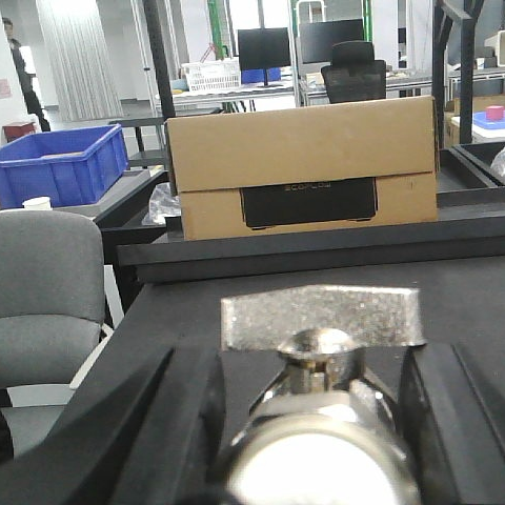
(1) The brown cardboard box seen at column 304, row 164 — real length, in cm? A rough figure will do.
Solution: About 46cm.
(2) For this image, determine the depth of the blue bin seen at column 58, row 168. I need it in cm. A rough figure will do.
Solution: About 143cm.
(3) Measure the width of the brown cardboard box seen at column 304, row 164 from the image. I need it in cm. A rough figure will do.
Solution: About 21cm.
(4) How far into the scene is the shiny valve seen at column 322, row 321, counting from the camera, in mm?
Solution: About 105mm.
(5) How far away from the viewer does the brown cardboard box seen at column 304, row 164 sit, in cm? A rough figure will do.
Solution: About 89cm.
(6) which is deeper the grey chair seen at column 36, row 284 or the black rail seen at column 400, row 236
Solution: The grey chair.
